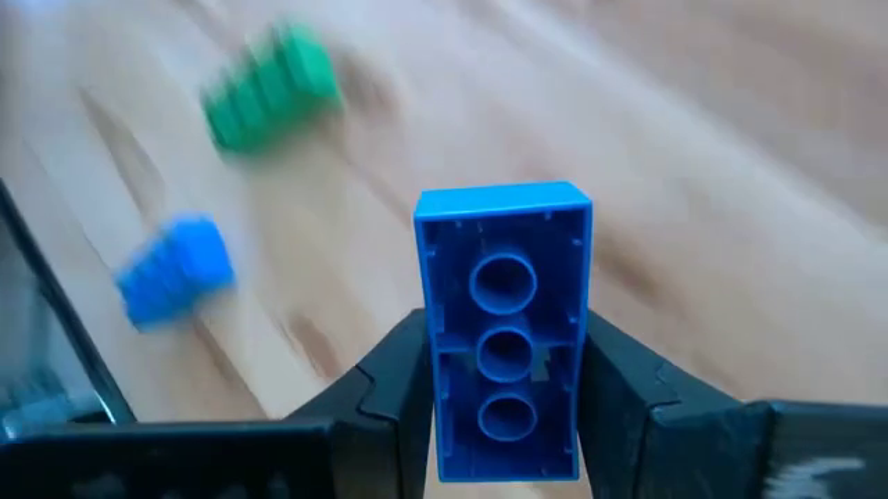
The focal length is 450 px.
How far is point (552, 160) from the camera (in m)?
0.16
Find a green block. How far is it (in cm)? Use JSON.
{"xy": [279, 88], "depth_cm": 19.4}
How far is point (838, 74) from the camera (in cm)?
12.5
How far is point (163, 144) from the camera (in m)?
0.27
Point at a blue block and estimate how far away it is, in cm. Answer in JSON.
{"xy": [504, 234], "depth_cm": 8.2}
